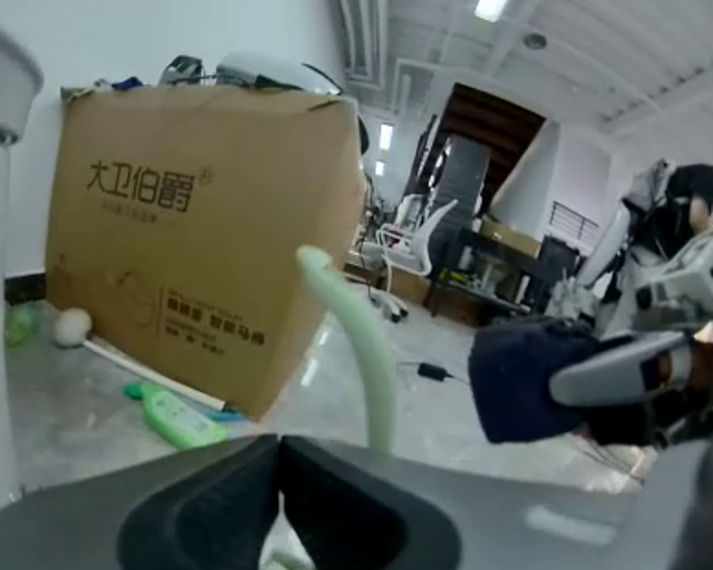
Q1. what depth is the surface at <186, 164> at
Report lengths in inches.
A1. 17 in.

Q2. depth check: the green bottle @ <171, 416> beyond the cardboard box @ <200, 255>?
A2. No.

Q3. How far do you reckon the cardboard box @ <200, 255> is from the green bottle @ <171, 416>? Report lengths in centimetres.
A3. 31 cm.

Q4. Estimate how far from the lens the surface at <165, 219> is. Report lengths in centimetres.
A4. 46 cm.

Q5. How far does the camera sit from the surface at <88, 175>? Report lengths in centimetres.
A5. 45 cm.

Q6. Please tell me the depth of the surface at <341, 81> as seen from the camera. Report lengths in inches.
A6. 127 in.

